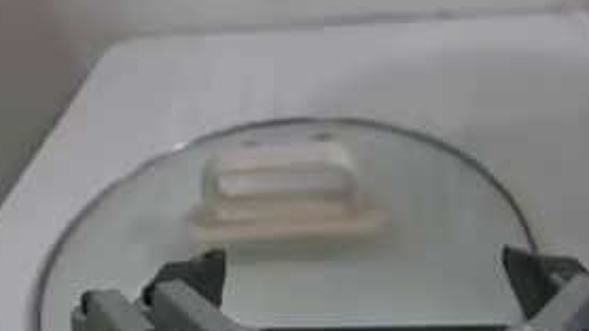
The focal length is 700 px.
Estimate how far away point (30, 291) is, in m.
0.398
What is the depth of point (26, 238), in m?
0.440
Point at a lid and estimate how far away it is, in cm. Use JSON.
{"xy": [359, 219], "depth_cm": 38.7}
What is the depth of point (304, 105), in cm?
56.4
